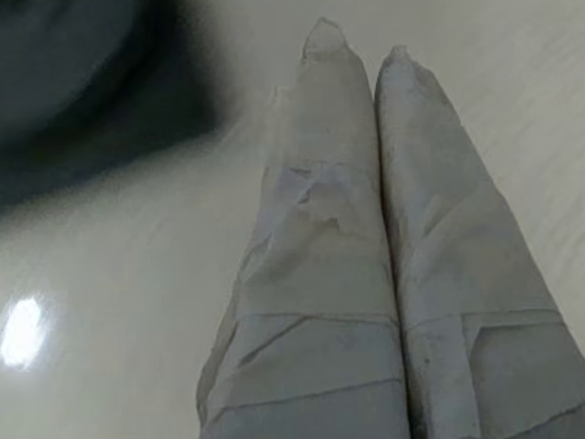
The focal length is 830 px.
How far into the scene is pixel [63, 379], counting from the camera in m? 0.284
Please tell me the depth of pixel [187, 5] as seen from the camera. Report lengths in m. 0.322
How far into the scene is pixel [91, 243], counting from the camera in m? 0.296
Could you estimate how far pixel [517, 100] is from the camera in m? 0.275
What's the z-distance of pixel [7, 164] from the camera in m? 0.315
Depth estimate for pixel [14, 289], please. Report lengths in m. 0.298
Between pixel [187, 5] and pixel [167, 235], how far is it in m? 0.096
